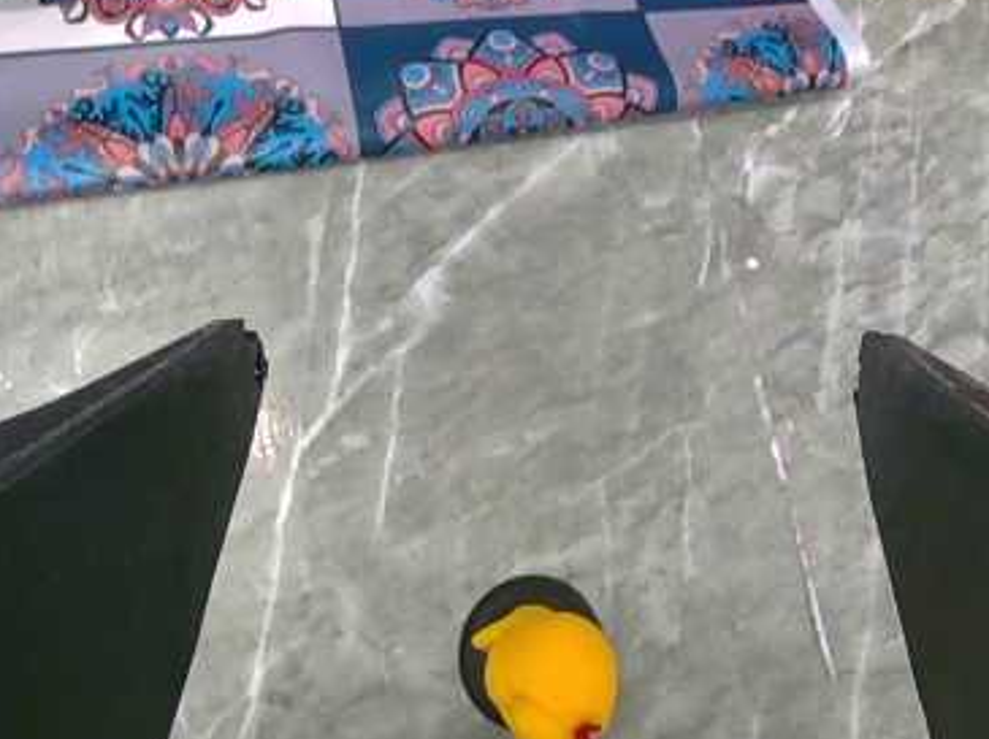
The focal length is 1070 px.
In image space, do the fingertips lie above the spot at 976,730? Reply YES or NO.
YES
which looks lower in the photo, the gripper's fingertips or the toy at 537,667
the toy at 537,667
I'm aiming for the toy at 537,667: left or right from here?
left
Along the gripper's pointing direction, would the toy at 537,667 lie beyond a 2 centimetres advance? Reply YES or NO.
NO
